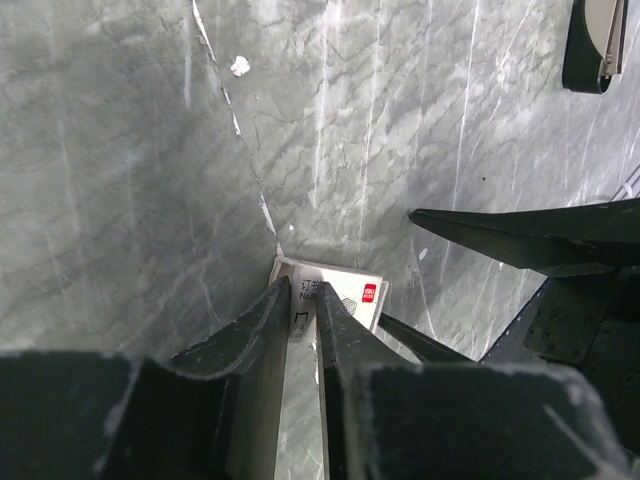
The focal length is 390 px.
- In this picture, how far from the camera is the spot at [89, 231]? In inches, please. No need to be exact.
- Roughly 4 inches.
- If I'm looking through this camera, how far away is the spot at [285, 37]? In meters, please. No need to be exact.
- That's 0.14 meters.
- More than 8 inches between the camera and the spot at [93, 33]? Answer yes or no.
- no
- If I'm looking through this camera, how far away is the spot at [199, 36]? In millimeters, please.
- The depth is 117 millimeters.
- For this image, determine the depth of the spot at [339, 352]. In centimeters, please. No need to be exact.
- I'd estimate 8 centimeters.
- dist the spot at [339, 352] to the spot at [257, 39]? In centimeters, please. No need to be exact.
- That's roughly 10 centimeters.
